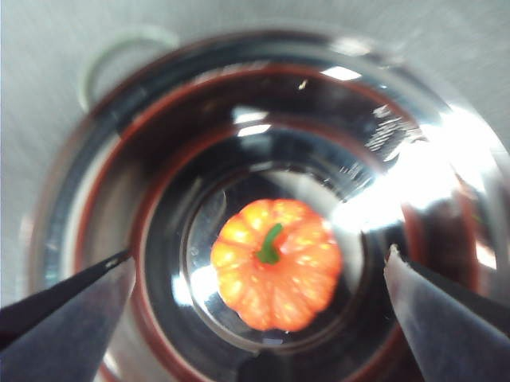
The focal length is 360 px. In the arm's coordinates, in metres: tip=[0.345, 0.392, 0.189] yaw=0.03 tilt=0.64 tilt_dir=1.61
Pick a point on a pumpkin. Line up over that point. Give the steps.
Pumpkin: at (276, 264)
Where the gripper would land: (260, 268)
Gap right in the image ≈ 0.008 m
Gap up in the image ≈ 0.003 m
Image right, in the arm's axes = (cos(yaw), sin(yaw)) = (cos(0.03), sin(0.03)) = (1.000, 0.030)
Image up, in the arm's axes = (-sin(yaw), cos(yaw)) = (-0.030, 1.000)
Move = gap right × image right + gap up × image up = 0.008 × (1.000, 0.030) + 0.003 × (-0.030, 1.000) = (0.008, 0.003) m
New position = tip + move = (0.345, 0.392) + (0.008, 0.003) = (0.353, 0.395) m
Distance to move = √(0.008² + 0.003²) = 0.009 m
Lined up before the move (within 0.02 m)? 0.009 < 0.02, so yes
